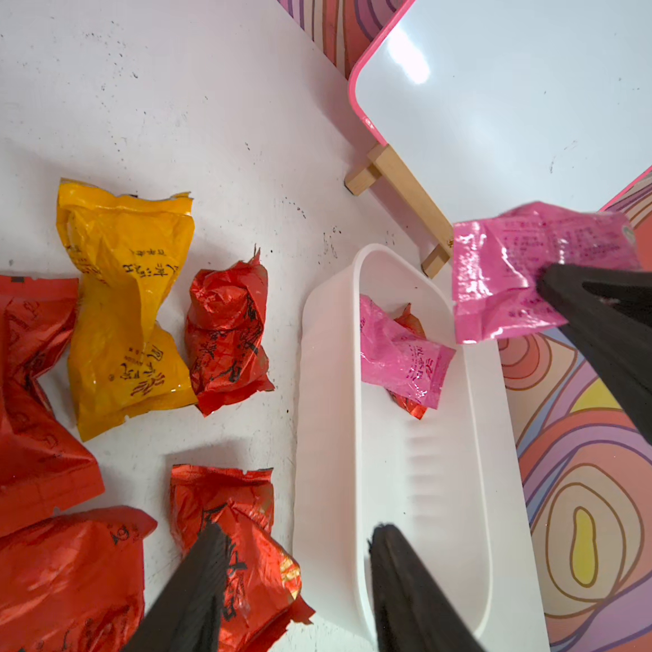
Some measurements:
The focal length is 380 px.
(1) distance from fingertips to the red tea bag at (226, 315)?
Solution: 5.2 inches
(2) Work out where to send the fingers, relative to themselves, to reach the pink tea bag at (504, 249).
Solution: right: 3.9 inches, up: 1.6 inches, forward: 4.6 inches
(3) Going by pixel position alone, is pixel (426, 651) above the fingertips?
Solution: no
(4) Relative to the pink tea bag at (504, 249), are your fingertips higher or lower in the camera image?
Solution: lower
